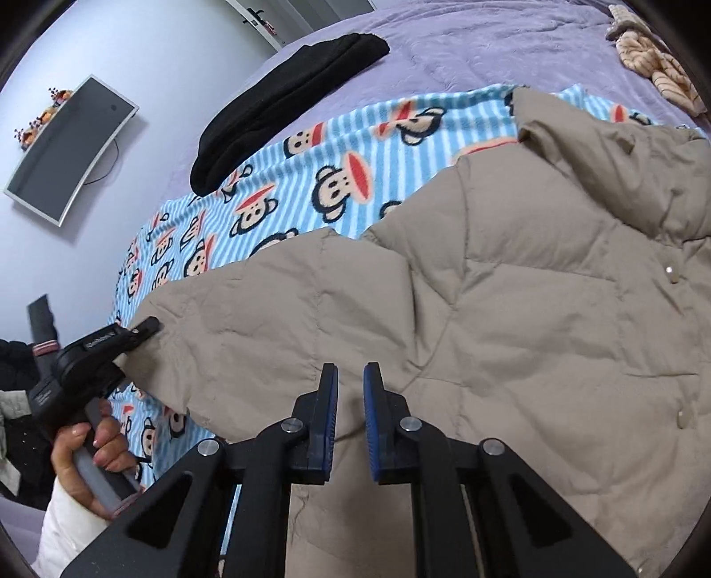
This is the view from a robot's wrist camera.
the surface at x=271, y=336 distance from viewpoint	19.2 cm
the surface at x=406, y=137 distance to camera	24.2 cm
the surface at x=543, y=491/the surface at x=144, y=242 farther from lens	The surface at x=144, y=242
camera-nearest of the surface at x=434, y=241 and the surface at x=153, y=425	The surface at x=434, y=241
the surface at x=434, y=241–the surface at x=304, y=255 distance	9.6 cm
